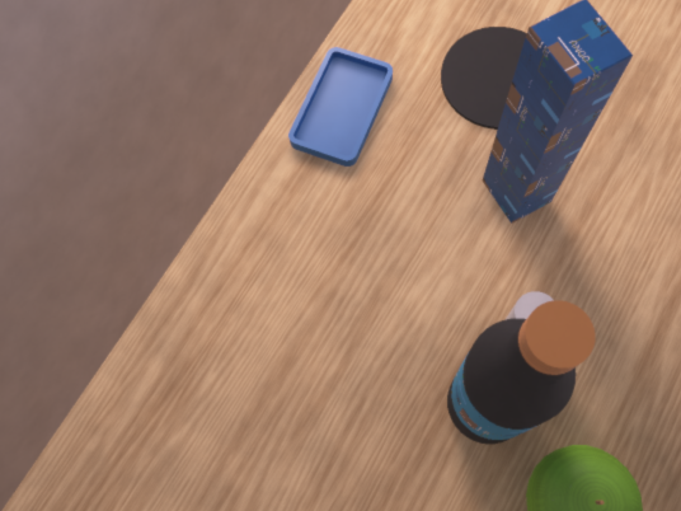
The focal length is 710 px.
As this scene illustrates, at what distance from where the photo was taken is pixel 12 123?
74.1 cm

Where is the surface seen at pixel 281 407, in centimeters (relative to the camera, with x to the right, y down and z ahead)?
(-4.4, 11.4, 53.2)

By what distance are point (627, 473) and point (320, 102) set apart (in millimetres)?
374

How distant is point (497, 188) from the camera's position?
55.8 centimetres

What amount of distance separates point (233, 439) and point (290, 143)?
246mm

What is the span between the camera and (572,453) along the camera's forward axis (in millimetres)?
460

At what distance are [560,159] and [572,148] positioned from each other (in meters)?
0.01

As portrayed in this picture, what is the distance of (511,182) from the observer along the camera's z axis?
0.53 metres

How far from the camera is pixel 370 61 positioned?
61.3cm

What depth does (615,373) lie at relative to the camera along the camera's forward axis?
526 mm

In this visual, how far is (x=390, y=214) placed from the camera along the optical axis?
1.895 feet

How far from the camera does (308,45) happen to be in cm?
131.8

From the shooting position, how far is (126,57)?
85.6 cm

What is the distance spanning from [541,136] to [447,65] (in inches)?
7.79

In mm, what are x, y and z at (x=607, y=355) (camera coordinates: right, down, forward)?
(201, 75, 530)

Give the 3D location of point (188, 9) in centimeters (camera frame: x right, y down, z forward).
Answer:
(-19.7, -31.9, 92.3)
